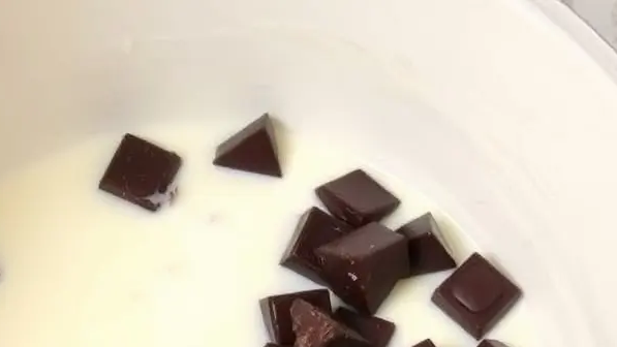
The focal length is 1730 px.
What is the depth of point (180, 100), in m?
0.39
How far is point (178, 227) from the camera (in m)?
0.38
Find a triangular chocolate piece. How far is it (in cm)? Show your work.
Location: (251, 149)
Endpoints: (214, 161), (276, 142)
Apparent span = √((276 − 214)² + (161 − 142)²) = 65 px
True span ≈ 1.4 cm
Distance from the camera = focal length × true span ÷ apparent span = 1730 × 1.4 ÷ 65 = 37.3 cm
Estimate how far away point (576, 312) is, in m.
0.37
